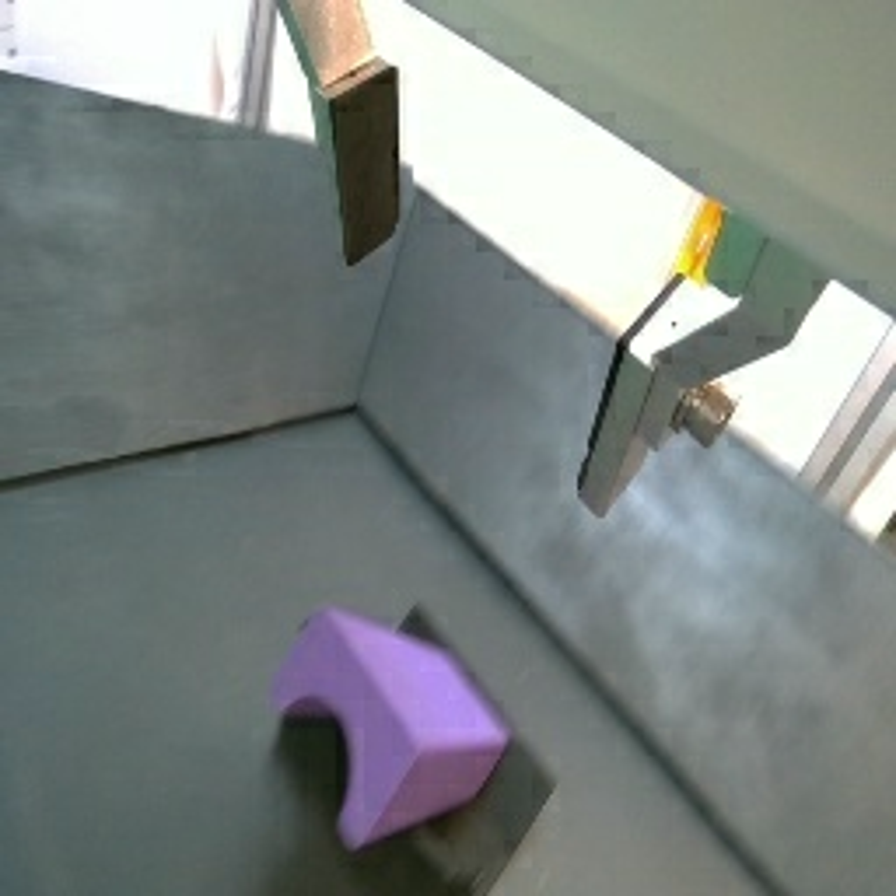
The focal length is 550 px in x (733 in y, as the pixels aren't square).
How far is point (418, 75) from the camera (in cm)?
74.4
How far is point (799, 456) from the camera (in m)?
0.520
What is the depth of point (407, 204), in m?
0.638
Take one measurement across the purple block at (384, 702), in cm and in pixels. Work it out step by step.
Actual size ≈ 9.6 cm
Opposite edges: (338, 611), (440, 814)
Apparent size = √((440 - 338)² + (814 - 611)²) = 227 px
